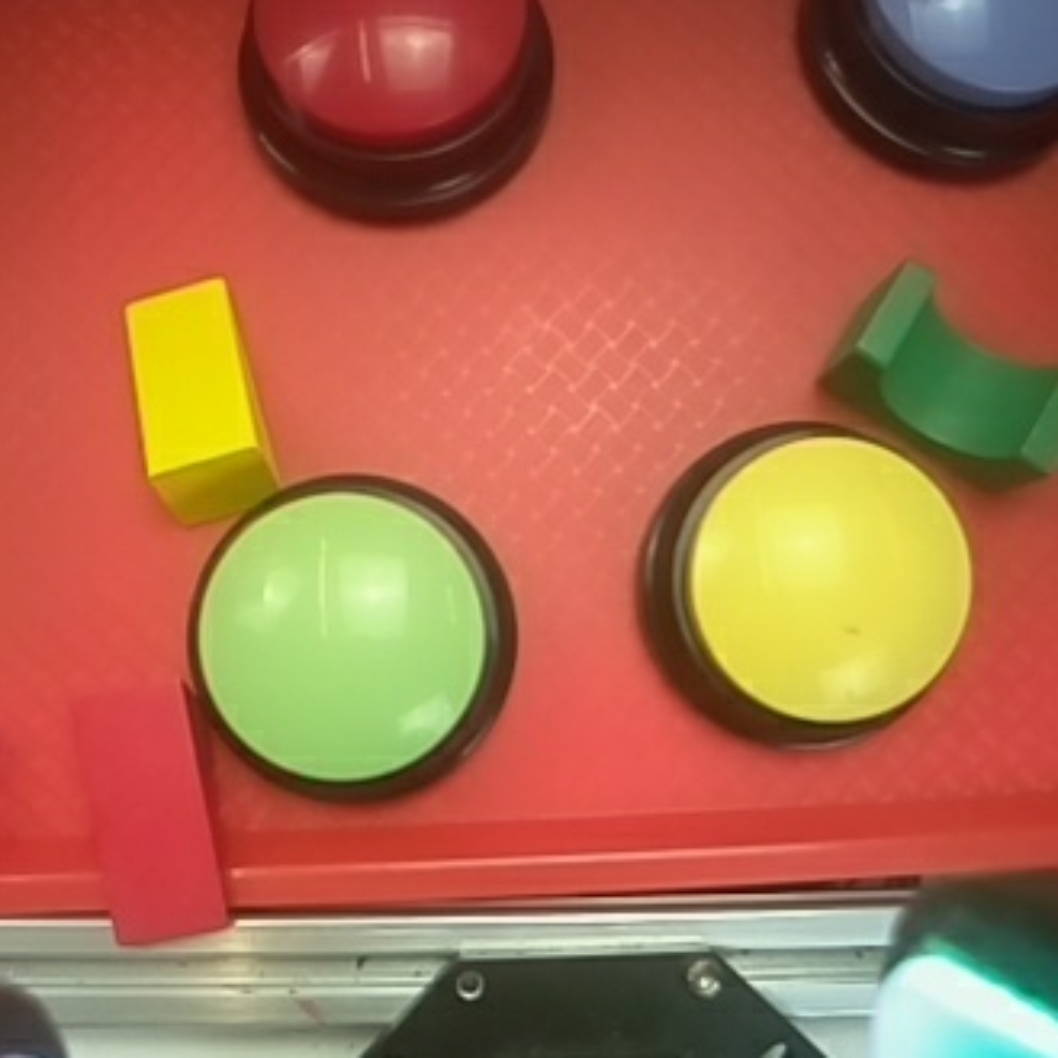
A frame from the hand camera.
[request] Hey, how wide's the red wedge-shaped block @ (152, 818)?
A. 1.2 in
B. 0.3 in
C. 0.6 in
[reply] A
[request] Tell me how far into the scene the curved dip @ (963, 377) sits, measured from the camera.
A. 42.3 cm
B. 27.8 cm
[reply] B
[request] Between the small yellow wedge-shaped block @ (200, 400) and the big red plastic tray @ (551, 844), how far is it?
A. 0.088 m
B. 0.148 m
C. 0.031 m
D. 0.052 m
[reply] B
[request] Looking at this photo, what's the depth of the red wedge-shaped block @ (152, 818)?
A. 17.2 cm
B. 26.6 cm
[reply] B
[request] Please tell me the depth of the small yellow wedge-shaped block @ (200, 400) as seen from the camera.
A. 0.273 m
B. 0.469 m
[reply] A
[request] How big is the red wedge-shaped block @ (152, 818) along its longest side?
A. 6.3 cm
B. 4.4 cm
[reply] A
